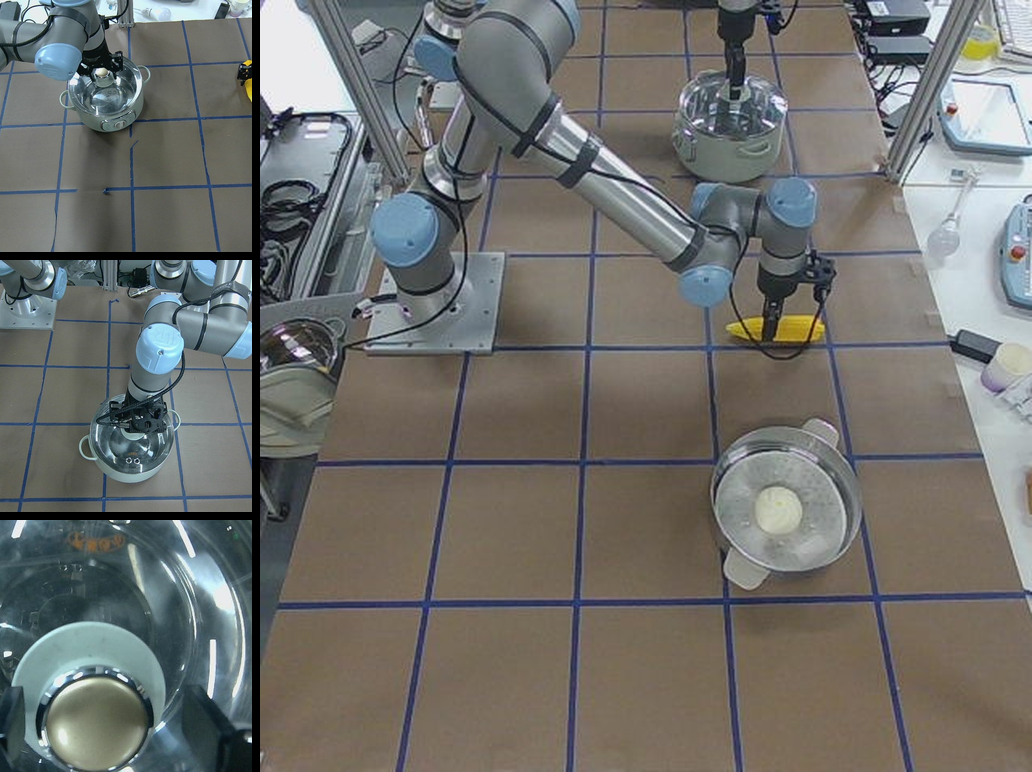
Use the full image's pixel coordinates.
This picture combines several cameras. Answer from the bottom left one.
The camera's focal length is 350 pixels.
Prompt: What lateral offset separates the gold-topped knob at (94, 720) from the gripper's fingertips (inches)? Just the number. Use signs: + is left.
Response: 0.2

